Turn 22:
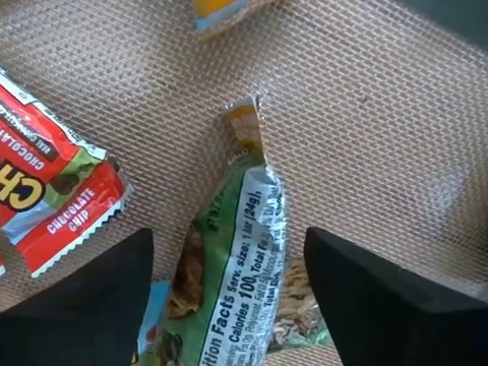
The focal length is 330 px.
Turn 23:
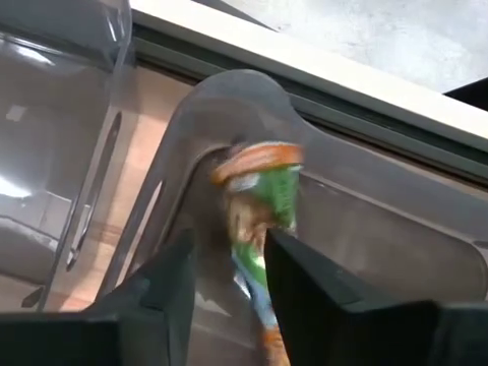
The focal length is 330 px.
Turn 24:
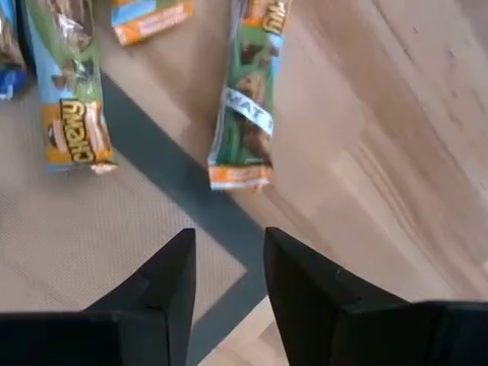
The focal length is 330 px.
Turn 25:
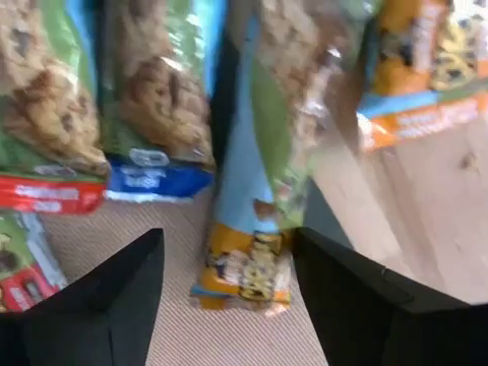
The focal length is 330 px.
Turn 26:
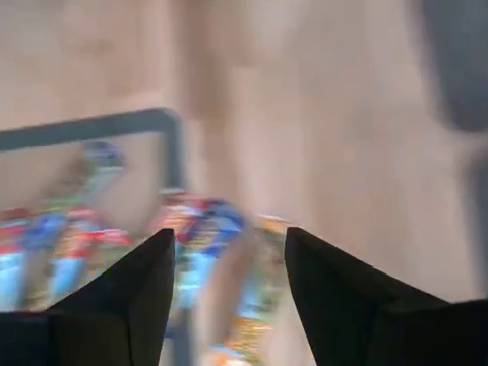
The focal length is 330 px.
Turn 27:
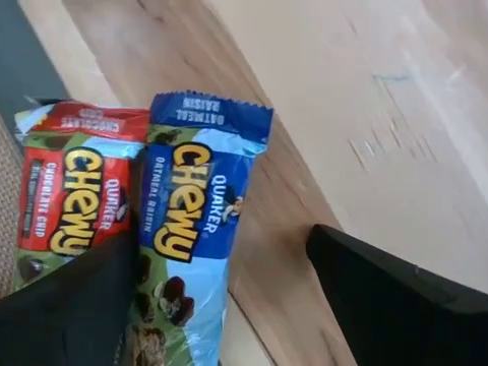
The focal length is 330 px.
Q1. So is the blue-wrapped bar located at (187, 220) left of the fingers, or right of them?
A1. left

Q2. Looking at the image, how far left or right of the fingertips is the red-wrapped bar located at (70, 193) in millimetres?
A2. 43 mm to the left

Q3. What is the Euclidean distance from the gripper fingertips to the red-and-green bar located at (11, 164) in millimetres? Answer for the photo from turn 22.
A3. 69 mm

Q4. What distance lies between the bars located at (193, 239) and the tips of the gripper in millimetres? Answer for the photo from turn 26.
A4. 194 mm

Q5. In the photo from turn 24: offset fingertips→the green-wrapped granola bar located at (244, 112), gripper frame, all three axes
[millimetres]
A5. 15 mm to the right, 29 mm up and 89 mm forward

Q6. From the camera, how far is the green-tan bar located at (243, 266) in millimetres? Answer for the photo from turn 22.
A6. 85 mm

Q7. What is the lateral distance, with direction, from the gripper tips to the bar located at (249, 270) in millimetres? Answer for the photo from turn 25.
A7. 7 mm to the right

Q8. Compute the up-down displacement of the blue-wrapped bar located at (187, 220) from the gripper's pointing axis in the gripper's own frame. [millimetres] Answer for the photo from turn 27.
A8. 18 mm up

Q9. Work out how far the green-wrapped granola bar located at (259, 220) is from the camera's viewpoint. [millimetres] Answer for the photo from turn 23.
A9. 136 mm

